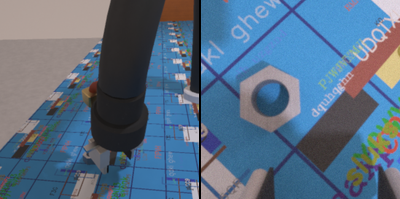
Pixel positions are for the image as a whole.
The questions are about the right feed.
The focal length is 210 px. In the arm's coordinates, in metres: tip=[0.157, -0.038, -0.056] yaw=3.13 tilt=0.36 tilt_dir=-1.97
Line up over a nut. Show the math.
Nut: at (253, 90)
Going straight down, the gripper lands at: (322, 183)
Offset right in the image ≈ -0.032 m
Offset up in the image ≈ 0.043 m
Image right, in the arm's axes = (cos(yaw), sin(yaw)) = (cos(3.13), sin(3.13)) = (-1.000, 0.012)
Image up, in the arm's axes = (-sin(yaw), cos(yaw)) = (-0.012, -1.000)
Move = offset right * image right + offset up * image up = -0.032 * (-1.000, 0.012) + 0.043 * (-0.012, -1.000) = (0.031, -0.043) m
New position = tip + move = (0.157, -0.038) + (0.031, -0.043) = (0.188, -0.081) m
Distance to move = sqrt(0.031^2 + (-0.043)^2) = 0.053 m
Lined up before moving (within 0.02 m)? 0.053 >= 0.02, so no
